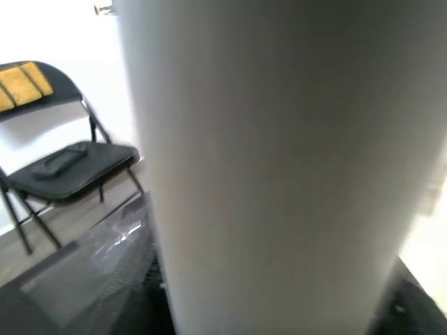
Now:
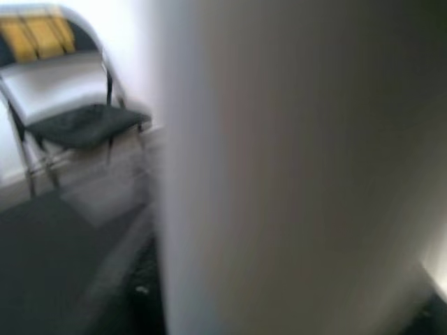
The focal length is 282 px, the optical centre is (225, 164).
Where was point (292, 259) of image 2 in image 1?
out of view
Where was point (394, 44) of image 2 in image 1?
out of view
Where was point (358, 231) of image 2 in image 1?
out of view
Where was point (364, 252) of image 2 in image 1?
out of view
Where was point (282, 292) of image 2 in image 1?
out of view
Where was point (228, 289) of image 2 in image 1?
out of view
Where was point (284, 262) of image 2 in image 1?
out of view
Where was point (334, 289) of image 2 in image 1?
out of view
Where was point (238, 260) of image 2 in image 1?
out of view
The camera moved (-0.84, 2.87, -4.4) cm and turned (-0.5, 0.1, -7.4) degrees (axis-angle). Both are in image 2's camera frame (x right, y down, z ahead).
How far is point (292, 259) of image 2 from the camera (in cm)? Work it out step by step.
Match in image 1: out of view, so can't triangulate
Depth by eye ≈ 6.4 cm
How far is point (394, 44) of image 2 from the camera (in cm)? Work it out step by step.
Match in image 1: out of view, so can't triangulate
Depth by eye ≈ 5.3 cm
